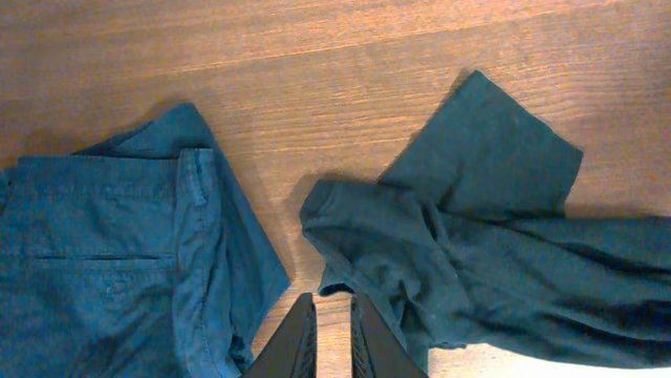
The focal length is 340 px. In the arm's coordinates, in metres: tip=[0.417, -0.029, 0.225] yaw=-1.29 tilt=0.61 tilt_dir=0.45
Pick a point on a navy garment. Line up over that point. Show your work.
Navy garment: pixel (145, 279)
Spot straight below the gripper: (361, 261)
Gap right in the image ≈ -0.207 m
Gap up in the image ≈ -0.021 m
Image right, in the arm's axes = (cos(yaw), sin(yaw)) = (cos(-1.29), sin(-1.29)) = (0.277, -0.961)
Image up, in the arm's axes = (-sin(yaw), cos(yaw)) = (0.961, 0.277)
Move = gap right × image right + gap up × image up = -0.207 × (0.277, -0.961) + (-0.021) × (0.961, 0.277) = (-0.078, 0.193) m
New position = tip + move = (0.417, -0.029) + (-0.078, 0.193) = (0.339, 0.164) m
Distance to move = √((-0.078)² + 0.193²) = 0.208 m
Lined up already (within 0.02 m)? 0.208 ≥ 0.02, so no
